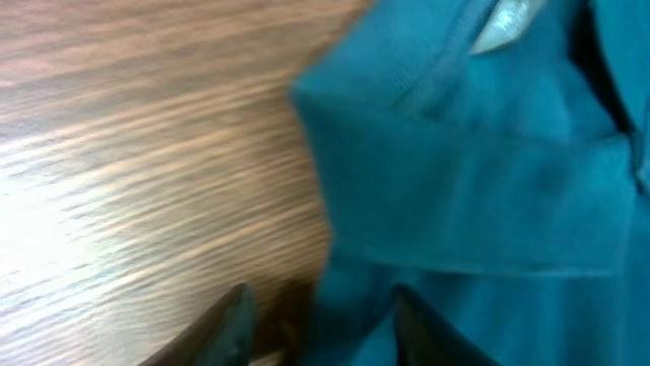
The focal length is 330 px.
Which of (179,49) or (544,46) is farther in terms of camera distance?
(544,46)

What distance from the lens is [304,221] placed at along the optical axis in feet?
0.351

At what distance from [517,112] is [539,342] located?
9.3 cm

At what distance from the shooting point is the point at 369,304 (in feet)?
0.363

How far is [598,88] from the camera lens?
0.468 ft

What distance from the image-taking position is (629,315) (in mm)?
143

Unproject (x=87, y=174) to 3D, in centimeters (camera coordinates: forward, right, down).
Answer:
(9.1, -6.7, -0.3)

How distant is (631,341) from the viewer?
0.142 meters

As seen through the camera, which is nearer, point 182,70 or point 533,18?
point 182,70

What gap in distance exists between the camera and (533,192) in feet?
0.434

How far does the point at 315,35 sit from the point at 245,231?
0.224 feet

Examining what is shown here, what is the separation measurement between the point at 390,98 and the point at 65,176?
0.101 meters

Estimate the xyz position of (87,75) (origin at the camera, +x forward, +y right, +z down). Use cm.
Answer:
(9.2, -6.7, -3.0)

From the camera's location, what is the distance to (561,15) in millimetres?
137

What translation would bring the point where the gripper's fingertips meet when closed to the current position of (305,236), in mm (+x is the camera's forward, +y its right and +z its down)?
(12, -6, -17)

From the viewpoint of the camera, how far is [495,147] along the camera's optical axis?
12.8 centimetres

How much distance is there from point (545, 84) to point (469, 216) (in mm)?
66

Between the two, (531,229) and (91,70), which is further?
(531,229)

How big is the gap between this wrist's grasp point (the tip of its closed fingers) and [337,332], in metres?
0.020

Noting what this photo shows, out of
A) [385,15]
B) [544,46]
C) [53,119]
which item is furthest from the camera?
[544,46]

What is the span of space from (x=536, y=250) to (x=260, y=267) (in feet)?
0.359

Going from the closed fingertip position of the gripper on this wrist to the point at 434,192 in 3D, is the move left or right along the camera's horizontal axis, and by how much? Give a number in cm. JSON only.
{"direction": "right", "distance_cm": 4.0}

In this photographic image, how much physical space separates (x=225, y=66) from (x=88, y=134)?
0.142 ft

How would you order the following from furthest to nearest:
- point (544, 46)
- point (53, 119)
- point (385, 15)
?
1. point (544, 46)
2. point (385, 15)
3. point (53, 119)

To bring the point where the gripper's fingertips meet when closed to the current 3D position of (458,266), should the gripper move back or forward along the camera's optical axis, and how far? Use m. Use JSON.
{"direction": "forward", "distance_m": 0.026}

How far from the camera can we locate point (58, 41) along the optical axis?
9.0cm

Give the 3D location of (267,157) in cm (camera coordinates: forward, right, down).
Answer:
(10.5, -1.9, -0.8)
